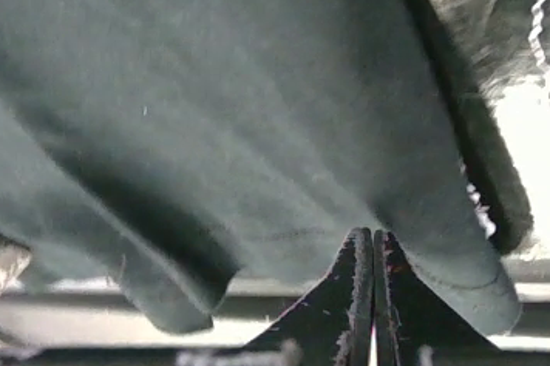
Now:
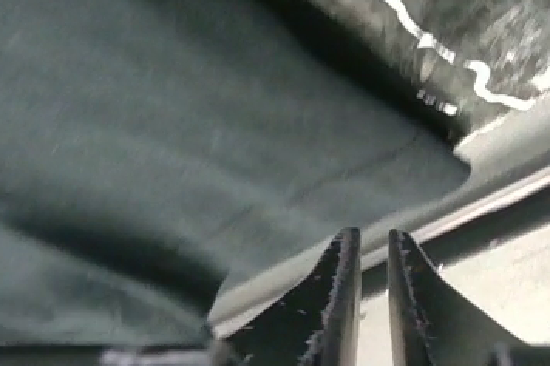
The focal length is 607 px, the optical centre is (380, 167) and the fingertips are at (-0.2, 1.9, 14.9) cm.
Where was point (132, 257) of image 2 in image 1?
[161, 224]
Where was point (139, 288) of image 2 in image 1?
[156, 254]
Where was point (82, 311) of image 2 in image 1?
[78, 248]
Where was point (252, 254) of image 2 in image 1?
[288, 267]
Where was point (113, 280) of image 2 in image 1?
[128, 234]
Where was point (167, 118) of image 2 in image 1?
[284, 138]
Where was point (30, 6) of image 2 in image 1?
[219, 6]
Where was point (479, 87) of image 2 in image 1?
out of view
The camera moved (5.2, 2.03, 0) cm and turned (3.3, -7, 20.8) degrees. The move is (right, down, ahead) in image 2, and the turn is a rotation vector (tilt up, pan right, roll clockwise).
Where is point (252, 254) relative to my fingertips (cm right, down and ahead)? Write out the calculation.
Same point in image 1: (288, 267)
Lens distortion: small
Corrected for the turn = (288, 267) rotated by (-3.3, 7, -20.8) degrees = (408, 315)
Parallax in x = 408 - 252 = 156 px
Pixels from centre = 408 - 380 = 28 px
Depth = (focal length * move right - pixels from centre * move ahead) / parallax = (607 * 5.2 - 28 * 0) / 156 = (3156.4 - 0) / 156 = 3156.4 / 156 = 20.2 cm
Right of the camera = (x - centre x) * depth / focal length = (252 - 380) * 20.2 / 607 = -4.3 cm
Down from the camera = (y - centre y) * depth / focal length = (254 - 167) * 20.2 / 607 = 2.9 cm
Offset = (right, down, depth) - fingertips = (-4.3, 2.9, 20.2) - (-0.2, 1.9, 14.9) = (-4.1, 1.0, 5.3) cm
Between the fingers? no
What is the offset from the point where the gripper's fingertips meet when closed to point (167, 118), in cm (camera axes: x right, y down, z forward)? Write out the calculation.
Same point in image 1: (284, 138)
Lens distortion: small
Corrected for the turn = (284, 138) rotated by (-3.3, 7, -20.8) degrees = (360, 195)
Parallax in x = 360 - 167 = 193 px
Pixels from centre = 360 - 380 = -20 px
Depth = (focal length * move right - pixels from centre * move ahead) / parallax = (607 * 5.2 - (-20) * 0) / 193 = (3156.4 - 0) / 193 = 3156.4 / 193 = 16.4 cm
Right of the camera = (x - centre x) * depth / focal length = (167 - 380) * 16.4 / 607 = -5.8 cm
Down from the camera = (y - centre y) * depth / focal length = (118 - 167) * 16.4 / 607 = -1.3 cm
Offset = (right, down, depth) - fingertips = (-5.8, -1.3, 16.4) - (-0.2, 1.9, 14.9) = (-5.6, -3.2, 1.5) cm
Between the fingers? no
